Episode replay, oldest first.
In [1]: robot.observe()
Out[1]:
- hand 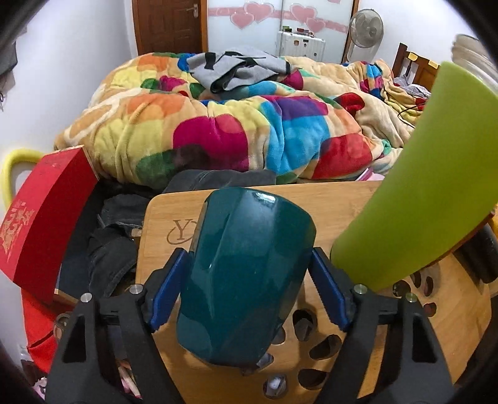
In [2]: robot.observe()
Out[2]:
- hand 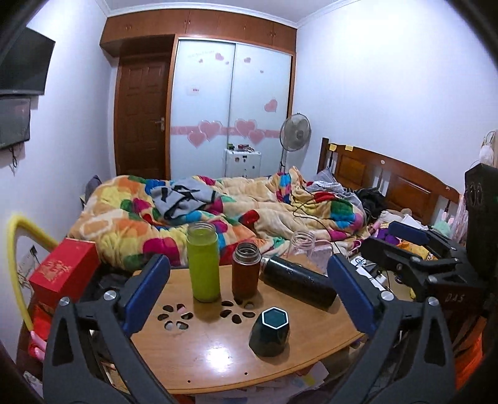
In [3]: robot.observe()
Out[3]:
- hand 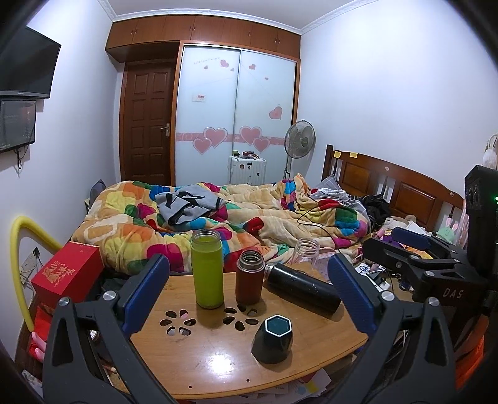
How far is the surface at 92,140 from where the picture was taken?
153.0 cm
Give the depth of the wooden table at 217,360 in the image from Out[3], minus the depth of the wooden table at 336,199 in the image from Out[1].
6.1 cm
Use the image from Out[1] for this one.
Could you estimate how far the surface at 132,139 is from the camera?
27.8 cm
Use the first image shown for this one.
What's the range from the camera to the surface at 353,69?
65.8 cm
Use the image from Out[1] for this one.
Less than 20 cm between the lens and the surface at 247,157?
nope
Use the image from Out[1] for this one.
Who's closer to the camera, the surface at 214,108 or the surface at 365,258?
the surface at 365,258
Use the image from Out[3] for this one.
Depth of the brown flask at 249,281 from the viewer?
36.3 cm
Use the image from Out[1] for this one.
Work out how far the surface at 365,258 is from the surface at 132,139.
35.8 cm
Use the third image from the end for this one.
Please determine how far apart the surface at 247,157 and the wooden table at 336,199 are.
19.5 cm
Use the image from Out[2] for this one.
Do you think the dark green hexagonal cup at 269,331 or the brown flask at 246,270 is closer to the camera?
the dark green hexagonal cup
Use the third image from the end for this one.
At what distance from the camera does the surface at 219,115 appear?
31.8 cm
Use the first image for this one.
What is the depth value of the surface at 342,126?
36.5 cm
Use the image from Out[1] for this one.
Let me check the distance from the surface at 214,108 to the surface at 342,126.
27.5 cm
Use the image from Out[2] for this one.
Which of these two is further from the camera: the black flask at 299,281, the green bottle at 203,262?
the black flask
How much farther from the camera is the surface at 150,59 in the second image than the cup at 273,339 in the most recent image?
165.6 cm
